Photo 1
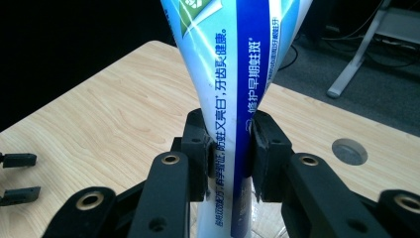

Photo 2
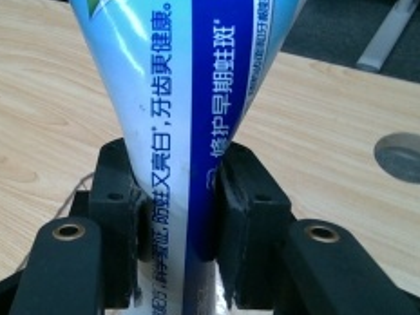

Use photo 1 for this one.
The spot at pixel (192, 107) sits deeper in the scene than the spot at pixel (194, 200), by 13.3 inches.
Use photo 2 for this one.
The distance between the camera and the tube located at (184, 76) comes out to 2.9 inches.
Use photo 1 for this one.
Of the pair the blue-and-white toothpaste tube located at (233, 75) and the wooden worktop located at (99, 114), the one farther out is the wooden worktop.
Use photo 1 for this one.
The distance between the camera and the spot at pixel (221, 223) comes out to 3.8 inches.
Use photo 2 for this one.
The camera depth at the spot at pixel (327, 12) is 59.8 inches.
